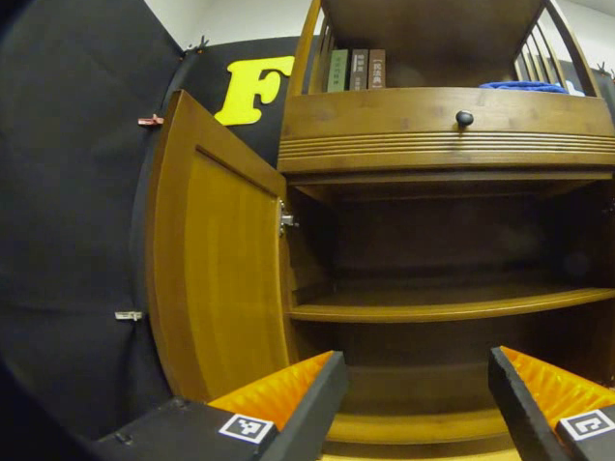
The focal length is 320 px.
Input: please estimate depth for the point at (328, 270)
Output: 73.1 centimeters.
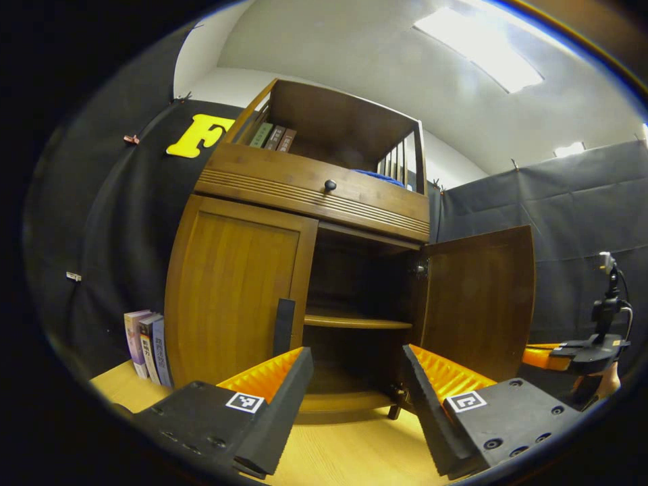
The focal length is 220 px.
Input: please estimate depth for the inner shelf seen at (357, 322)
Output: 44.9 centimeters.
